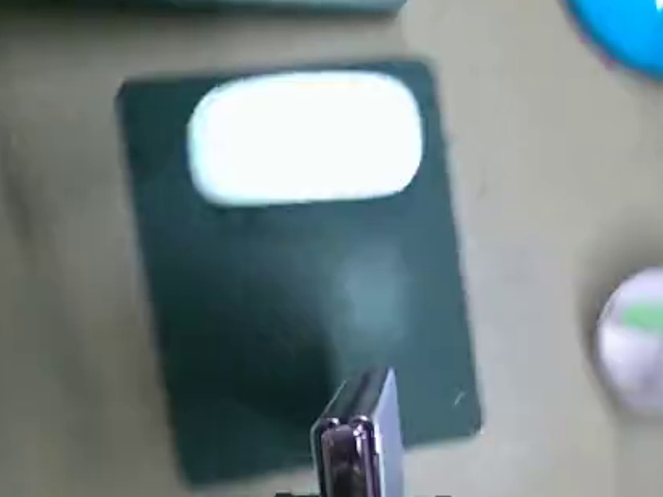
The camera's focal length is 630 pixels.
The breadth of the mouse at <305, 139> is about 6.2cm.
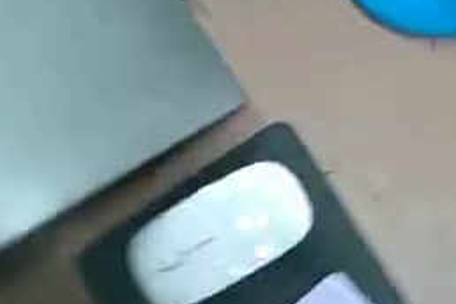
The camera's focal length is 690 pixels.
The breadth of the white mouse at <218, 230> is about 5.6cm.
